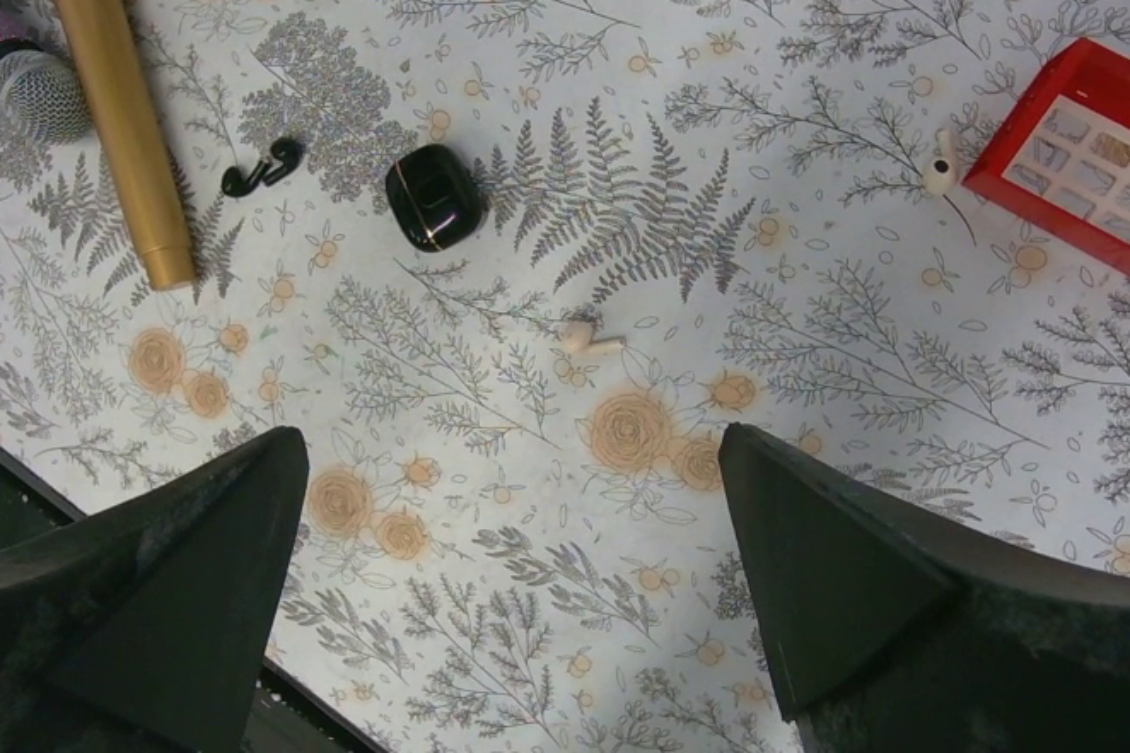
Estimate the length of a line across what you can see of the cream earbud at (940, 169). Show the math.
Real size ≈ 3.1 cm
Opposite edges: (940, 130), (940, 195)
Apparent size = 195 - 130 = 65 px
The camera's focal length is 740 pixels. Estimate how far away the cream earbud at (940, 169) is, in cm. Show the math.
Depth = focal length * real size / apparent size = 740 * 3.1 / 65 = 35.3 cm
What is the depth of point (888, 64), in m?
0.348
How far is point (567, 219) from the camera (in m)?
0.388
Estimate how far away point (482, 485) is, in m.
0.405
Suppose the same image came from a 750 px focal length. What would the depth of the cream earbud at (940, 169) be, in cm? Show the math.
Depth = focal length * real size / apparent size = 750 * 3.1 / 65 = 35.8 cm
